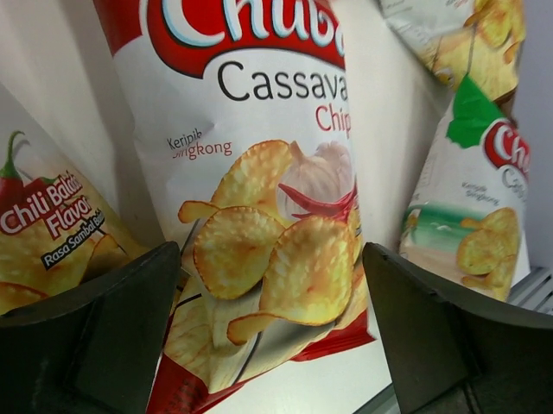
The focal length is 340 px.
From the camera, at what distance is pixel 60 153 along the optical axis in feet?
0.515

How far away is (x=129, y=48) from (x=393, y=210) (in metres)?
0.282

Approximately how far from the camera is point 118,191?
0.660 feet

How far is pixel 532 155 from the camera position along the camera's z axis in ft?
1.868

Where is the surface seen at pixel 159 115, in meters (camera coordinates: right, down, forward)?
(-0.054, -0.043, 0.152)

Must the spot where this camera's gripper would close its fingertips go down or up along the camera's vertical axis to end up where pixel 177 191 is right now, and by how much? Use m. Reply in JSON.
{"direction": "up", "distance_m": 0.028}

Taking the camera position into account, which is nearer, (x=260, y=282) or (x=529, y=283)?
(x=260, y=282)

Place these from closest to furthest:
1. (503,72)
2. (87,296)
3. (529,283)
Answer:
(87,296)
(503,72)
(529,283)

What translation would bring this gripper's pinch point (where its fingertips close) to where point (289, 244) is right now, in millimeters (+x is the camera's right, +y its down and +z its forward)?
(7, -3, 13)

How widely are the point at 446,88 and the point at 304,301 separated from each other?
1.238ft

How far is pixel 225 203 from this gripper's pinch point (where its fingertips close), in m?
0.032

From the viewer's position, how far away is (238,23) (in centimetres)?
15.1

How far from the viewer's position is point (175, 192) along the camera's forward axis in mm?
156

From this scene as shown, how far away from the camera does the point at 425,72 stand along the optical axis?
15.52 inches

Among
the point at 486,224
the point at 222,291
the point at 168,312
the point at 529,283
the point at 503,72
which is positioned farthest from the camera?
the point at 529,283

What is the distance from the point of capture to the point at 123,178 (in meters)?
0.203

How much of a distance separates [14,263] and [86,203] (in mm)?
37

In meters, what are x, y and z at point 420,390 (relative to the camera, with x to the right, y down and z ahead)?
(0.041, 0.052, 0.095)

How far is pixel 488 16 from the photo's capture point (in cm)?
33.2

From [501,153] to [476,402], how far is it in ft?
1.033

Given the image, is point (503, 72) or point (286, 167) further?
point (503, 72)

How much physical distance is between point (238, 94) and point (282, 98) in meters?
0.023

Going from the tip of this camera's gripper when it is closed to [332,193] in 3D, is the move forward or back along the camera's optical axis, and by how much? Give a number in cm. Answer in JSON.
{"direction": "forward", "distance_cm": 2.6}

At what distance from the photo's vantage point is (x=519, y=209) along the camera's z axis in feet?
1.065

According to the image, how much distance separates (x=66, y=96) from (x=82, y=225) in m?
0.096

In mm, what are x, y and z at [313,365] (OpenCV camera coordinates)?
(29, 129, 279)
